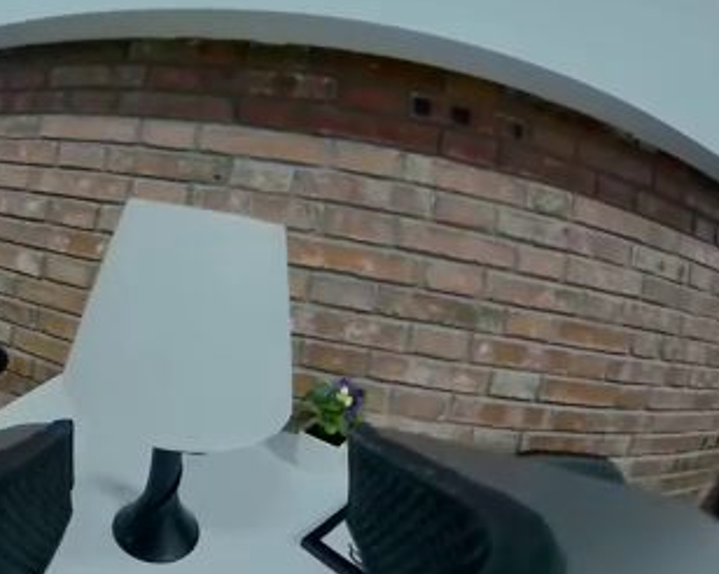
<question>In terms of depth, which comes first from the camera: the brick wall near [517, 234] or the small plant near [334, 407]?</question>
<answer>The closer one is the small plant.</answer>
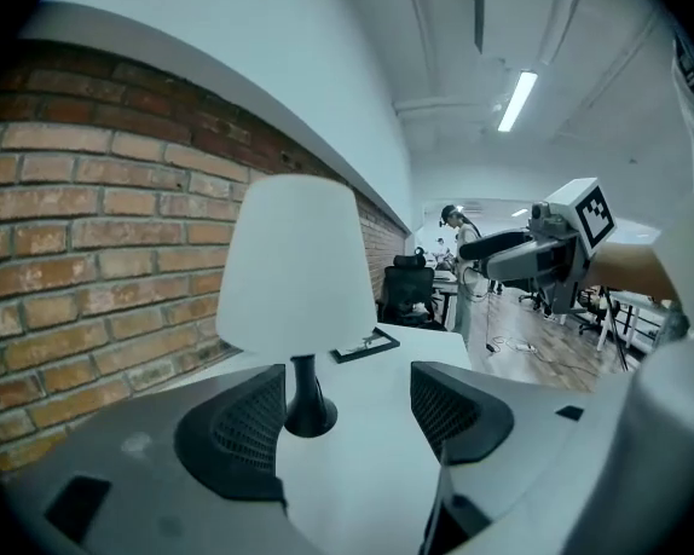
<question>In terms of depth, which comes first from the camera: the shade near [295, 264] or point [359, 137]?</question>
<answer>The closer one is the shade near [295, 264].</answer>
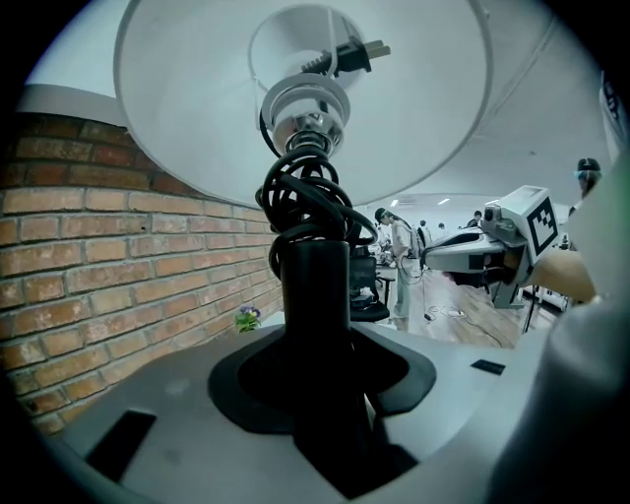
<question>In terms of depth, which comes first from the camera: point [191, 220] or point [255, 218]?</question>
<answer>The closer one is point [191, 220].</answer>
